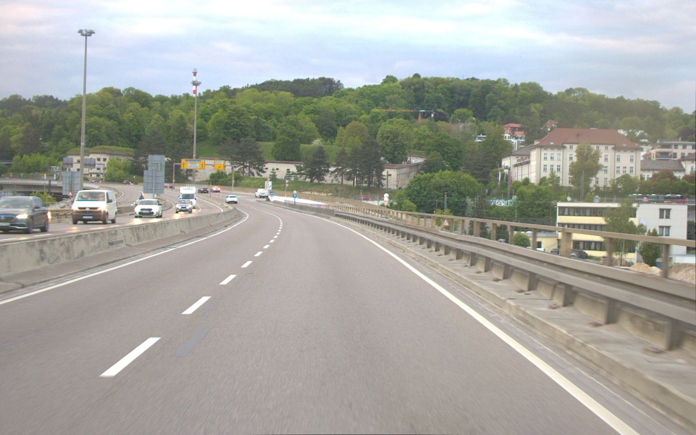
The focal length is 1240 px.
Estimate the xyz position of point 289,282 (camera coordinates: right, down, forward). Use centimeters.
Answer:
(-102, 125, 2263)

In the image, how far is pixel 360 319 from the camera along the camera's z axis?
15.8 meters

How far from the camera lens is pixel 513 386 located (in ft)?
33.3

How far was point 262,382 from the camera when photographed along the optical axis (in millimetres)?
10207

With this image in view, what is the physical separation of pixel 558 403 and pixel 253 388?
245 cm

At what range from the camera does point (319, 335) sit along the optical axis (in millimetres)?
13708

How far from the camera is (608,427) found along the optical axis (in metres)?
8.33

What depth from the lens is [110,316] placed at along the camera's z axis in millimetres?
15902

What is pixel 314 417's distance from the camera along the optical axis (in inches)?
342

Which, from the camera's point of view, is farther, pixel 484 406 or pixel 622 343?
pixel 622 343

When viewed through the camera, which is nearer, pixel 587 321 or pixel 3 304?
pixel 587 321

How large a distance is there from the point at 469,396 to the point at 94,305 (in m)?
9.01

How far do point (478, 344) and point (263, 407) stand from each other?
14.5 feet

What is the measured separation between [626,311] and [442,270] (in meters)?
13.7

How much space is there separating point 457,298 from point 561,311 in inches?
157

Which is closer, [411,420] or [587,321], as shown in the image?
[411,420]

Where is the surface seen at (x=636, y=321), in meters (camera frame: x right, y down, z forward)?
(2.96, 1.09, 12.67)

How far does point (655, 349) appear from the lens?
11.2 meters

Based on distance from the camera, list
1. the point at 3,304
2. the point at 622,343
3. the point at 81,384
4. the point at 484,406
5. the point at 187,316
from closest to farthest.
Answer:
1. the point at 484,406
2. the point at 81,384
3. the point at 622,343
4. the point at 187,316
5. the point at 3,304

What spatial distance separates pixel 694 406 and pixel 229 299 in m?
11.2

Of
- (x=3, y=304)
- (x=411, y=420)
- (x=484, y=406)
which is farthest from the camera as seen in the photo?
(x=3, y=304)

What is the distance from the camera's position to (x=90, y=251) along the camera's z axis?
29.7 meters

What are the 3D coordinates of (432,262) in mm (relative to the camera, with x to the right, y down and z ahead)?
(2092, 1173, 29856)
